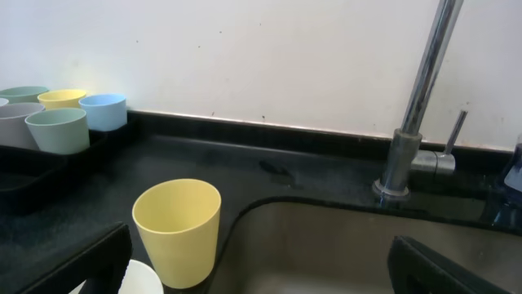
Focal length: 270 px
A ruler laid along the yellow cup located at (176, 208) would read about 10cm.
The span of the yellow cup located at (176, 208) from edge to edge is 7cm.
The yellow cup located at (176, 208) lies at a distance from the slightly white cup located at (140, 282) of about 7cm.
